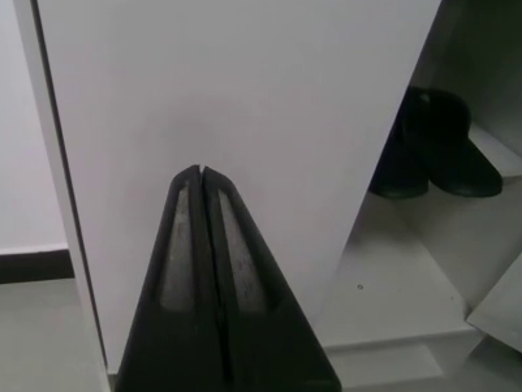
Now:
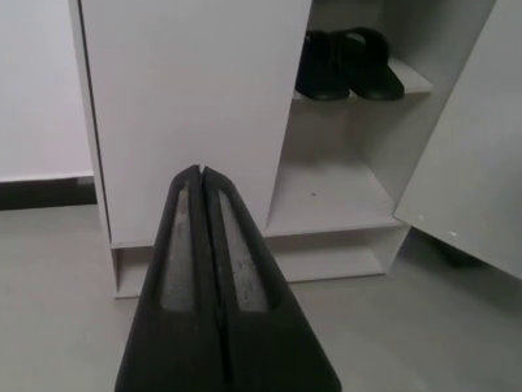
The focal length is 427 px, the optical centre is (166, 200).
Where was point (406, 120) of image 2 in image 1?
[488, 202]
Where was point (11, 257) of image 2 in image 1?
out of view
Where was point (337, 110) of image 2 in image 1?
hidden
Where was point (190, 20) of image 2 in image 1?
[216, 120]
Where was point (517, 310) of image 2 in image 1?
out of view
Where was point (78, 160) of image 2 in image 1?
[65, 231]
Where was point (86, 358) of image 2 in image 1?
out of view
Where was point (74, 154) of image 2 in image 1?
[60, 224]
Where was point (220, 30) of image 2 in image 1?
[262, 131]
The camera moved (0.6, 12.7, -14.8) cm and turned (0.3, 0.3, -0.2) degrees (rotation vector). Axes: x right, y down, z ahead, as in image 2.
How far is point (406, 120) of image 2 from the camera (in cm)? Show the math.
Match in image 1: (488, 202)
Lens distortion: small
Without the rotation = (488, 202) rotated by (-0.3, -0.3, 0.2) degrees = (485, 205)
Shift in y = 205 - 120 = 85 px
Pixels from centre = 205 - 200 = 5 px
Depth = (focal length × move down - pixels from centre × move ahead) / shift = (427 × 12.7 - 5 × (-14.8)) / 85 = (5422.9 - (-74)) / 85 = 5496.9 / 85 = 64.7 cm
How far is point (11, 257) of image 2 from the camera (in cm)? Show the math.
Match in image 1: out of view, so can't triangulate
Depth by eye ≈ 77.2 cm
